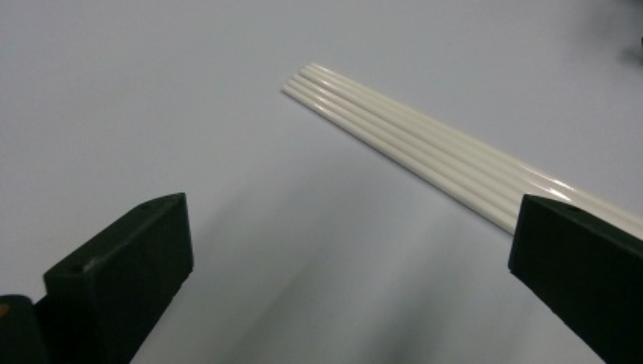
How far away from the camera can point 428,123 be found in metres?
0.176

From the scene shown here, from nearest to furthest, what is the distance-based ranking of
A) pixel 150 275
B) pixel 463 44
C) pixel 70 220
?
pixel 150 275 → pixel 70 220 → pixel 463 44

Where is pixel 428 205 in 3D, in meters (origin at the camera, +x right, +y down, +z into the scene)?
(0.049, 0.011, 0.152)

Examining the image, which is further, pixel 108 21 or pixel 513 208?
pixel 108 21

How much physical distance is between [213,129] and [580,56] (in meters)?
0.240

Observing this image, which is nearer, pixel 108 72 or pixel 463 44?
pixel 108 72

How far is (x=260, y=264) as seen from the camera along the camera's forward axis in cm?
13.4

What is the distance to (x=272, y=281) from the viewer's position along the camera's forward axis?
0.430ft

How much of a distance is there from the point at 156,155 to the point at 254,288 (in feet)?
0.274

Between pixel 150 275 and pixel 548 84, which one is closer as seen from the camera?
pixel 150 275

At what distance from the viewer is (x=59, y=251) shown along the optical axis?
0.133m

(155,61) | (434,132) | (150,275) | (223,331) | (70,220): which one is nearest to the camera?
(150,275)

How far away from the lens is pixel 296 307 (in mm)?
126

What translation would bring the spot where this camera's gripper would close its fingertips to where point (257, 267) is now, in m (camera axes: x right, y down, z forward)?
(-0.036, 0.027, 0.020)

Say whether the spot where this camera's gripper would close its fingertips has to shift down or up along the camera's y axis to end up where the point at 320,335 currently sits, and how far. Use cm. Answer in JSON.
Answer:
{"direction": "down", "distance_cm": 4.9}

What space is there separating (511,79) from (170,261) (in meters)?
0.214

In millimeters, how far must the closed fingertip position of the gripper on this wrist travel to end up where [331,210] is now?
36

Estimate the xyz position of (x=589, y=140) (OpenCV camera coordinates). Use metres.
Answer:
(0.145, -0.023, 0.177)

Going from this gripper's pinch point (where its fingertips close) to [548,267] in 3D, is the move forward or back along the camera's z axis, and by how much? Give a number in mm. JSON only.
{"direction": "back", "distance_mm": 37}

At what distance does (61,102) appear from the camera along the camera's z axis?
0.177 metres

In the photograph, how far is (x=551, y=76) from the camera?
0.205 m

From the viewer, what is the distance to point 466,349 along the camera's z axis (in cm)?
12.1

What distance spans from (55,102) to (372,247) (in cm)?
18.4

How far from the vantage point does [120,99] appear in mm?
180

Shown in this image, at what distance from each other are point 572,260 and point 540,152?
0.403 feet

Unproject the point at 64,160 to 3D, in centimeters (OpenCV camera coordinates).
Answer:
(-12.4, -1.1, 15.7)

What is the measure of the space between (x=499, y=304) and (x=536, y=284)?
59 mm
